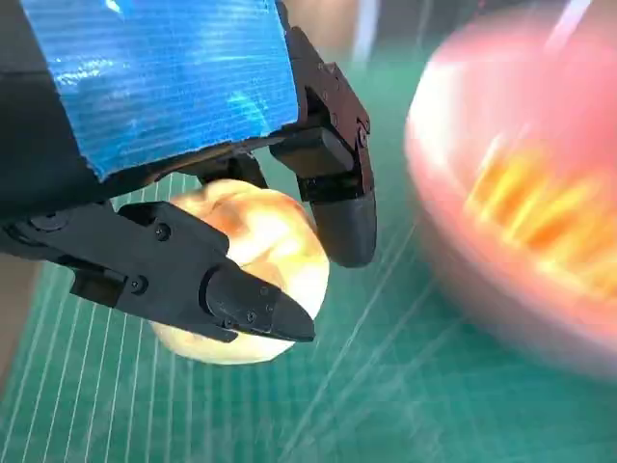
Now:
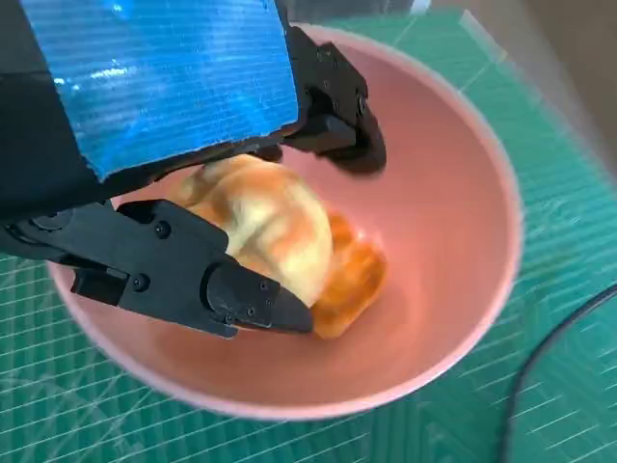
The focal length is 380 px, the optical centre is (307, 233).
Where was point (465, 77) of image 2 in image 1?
out of view
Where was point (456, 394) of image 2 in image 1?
out of view
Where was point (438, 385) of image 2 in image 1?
out of view
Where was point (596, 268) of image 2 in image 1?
out of view
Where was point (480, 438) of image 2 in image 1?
out of view
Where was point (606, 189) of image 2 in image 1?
out of view
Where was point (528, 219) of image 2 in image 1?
out of view
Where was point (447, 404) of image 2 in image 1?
out of view
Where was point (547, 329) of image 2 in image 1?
out of view
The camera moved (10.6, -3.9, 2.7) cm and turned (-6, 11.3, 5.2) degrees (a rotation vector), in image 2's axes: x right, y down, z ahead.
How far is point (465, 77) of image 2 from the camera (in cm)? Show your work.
Match in image 1: out of view, so can't triangulate
Depth by eye ≈ 38.3 cm
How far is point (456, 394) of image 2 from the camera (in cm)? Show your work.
Match in image 1: out of view, so can't triangulate
Depth by eye ≈ 21.9 cm
